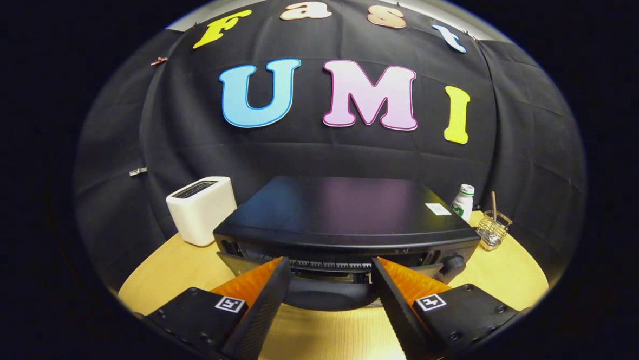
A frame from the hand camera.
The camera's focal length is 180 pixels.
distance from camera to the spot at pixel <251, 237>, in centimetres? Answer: 16.7 centimetres
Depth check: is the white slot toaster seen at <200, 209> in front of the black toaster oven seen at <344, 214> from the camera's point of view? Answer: nope
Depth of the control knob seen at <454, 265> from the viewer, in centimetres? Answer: 14.2 centimetres
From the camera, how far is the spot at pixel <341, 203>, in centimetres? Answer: 24.7 centimetres
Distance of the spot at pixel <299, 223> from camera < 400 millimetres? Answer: yep
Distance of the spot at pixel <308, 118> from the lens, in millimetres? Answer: 593 millimetres
